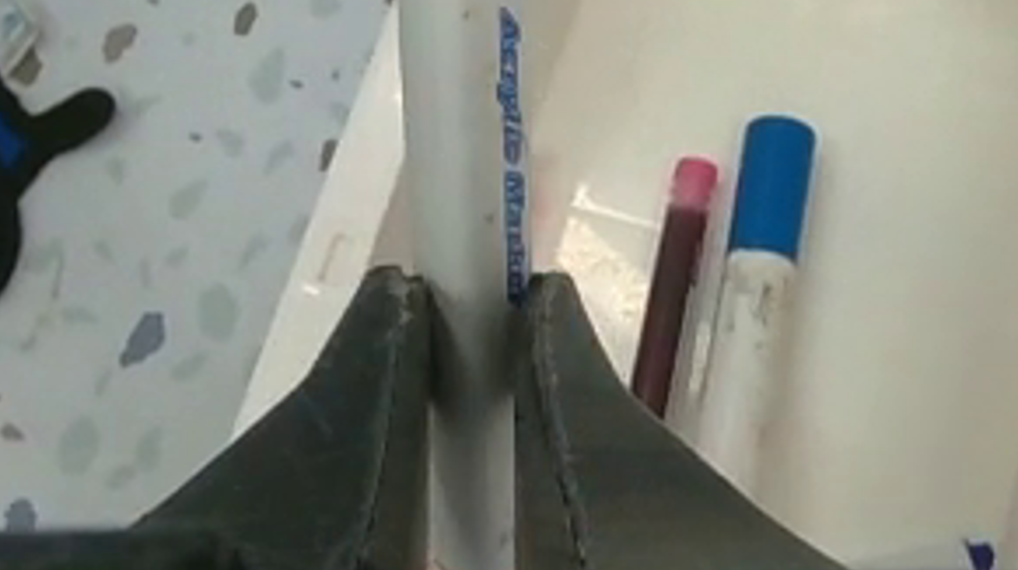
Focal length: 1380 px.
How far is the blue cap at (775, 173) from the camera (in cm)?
30.2
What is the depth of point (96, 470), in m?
0.47
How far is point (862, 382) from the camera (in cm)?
27.9
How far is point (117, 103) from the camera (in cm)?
51.7
